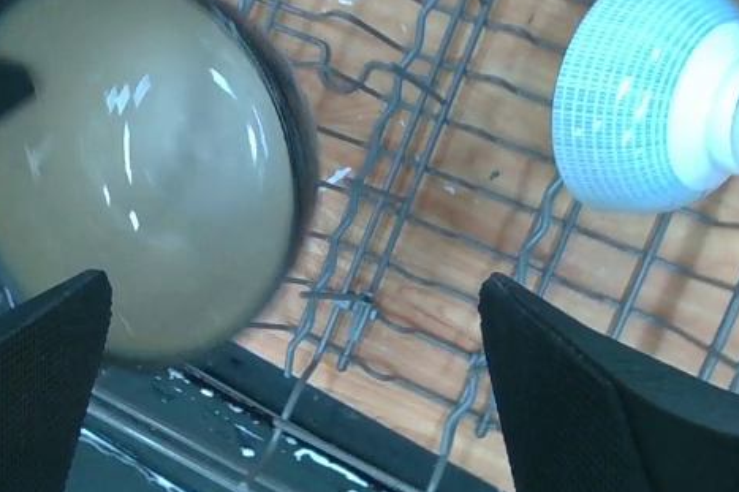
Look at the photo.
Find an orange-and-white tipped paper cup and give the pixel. Not in the image
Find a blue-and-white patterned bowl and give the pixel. (668, 90)
